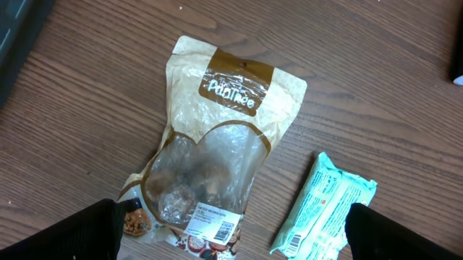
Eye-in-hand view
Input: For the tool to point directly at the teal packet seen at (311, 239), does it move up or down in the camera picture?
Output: In the picture, down.
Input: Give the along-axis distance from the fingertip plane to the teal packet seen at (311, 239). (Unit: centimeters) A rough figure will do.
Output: About 11 cm, forward only.
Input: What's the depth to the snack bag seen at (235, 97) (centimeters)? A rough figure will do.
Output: I'd say 25 cm.
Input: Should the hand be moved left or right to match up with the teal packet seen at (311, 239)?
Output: My answer: right.
